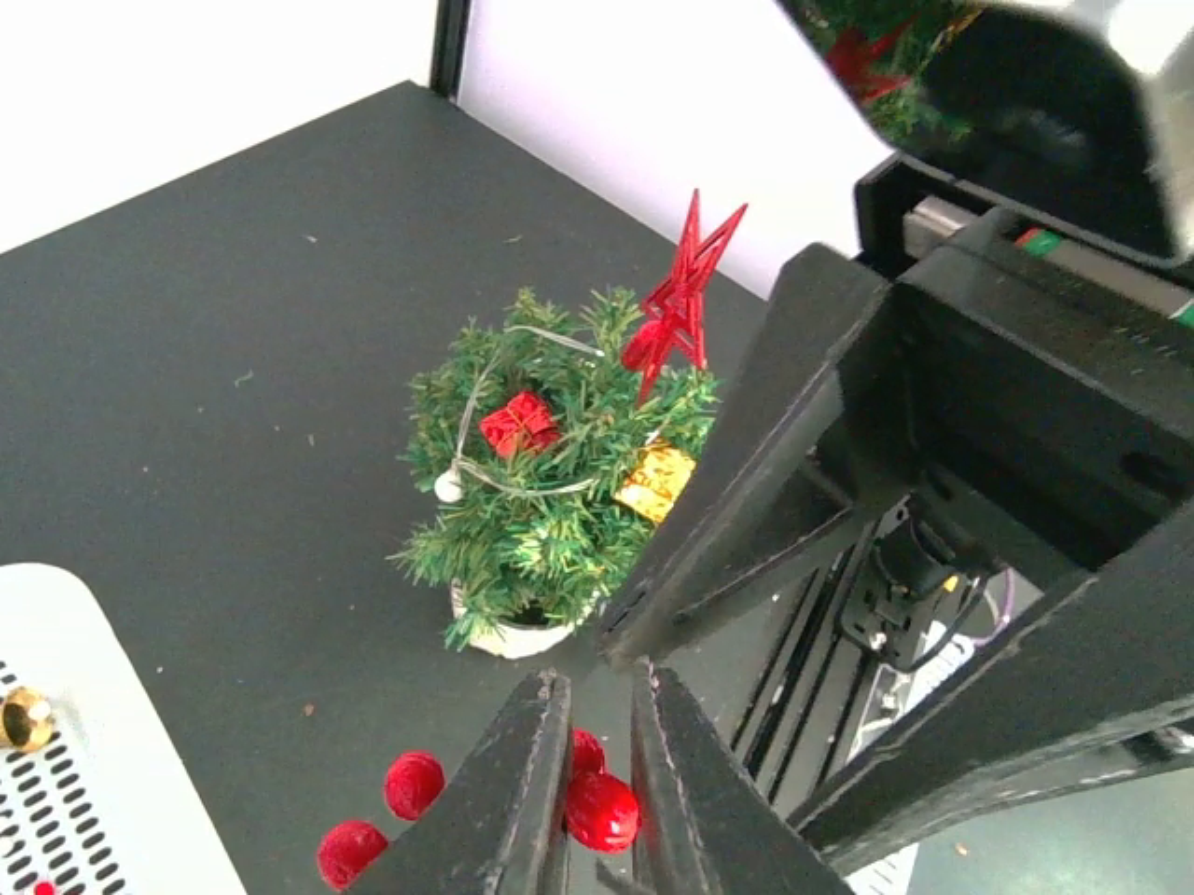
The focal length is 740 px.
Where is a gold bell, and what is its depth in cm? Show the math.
Pixel: (30, 731)
Endpoints: (27, 688), (27, 752)
Span in pixels = 752 - 688 = 64 px
True span ≈ 3.5 cm
Depth = focal length * true span / span in pixels = 740 * 3.5 / 64 = 40.5 cm
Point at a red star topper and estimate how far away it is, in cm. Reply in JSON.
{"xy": [674, 308], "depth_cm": 28.9}
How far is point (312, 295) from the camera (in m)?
0.678
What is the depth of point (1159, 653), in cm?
7.9
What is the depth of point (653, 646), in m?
0.133
